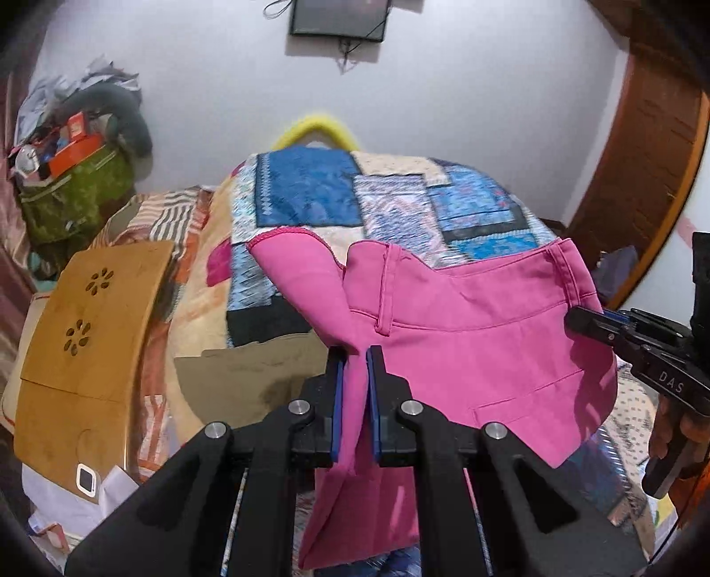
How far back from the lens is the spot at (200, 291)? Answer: 387 millimetres
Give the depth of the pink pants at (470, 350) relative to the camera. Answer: 152 millimetres
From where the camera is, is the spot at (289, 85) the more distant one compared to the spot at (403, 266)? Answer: Yes
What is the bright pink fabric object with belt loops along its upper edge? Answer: It is a pair of pink pants.
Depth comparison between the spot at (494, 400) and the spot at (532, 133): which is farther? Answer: The spot at (532, 133)
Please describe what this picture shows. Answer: The picture shows black grippers holding a pair of pink pants over a bed with a patchwork-patterned cover in a room with pale walls and a brown door.
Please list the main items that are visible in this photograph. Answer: Pink pants, black grippers, patchwork-patterned bed, brown panel with flower-shaped cutouts, khaki cloth, brown door
